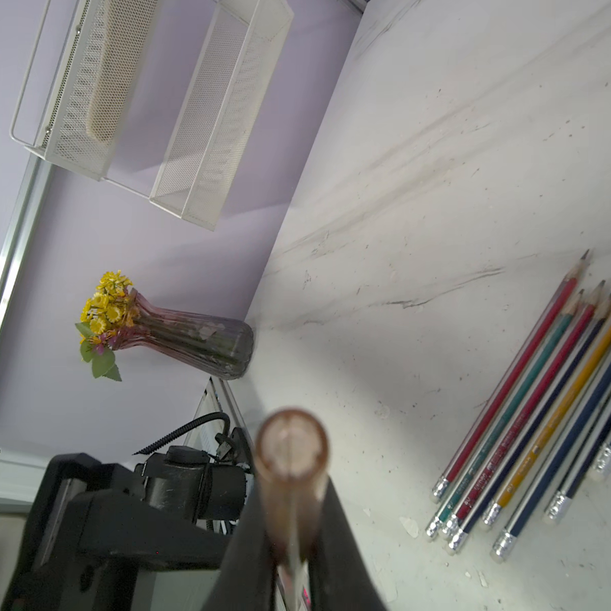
**In image terms, is the red pencil at pixel <571, 278> left of the end effector? (Y/N)**
N

**Please estimate how far the red pencil at pixel <571, 278> lies ahead of the gripper tips along its pointing axis. No need to be exact.**
Close to 14cm.

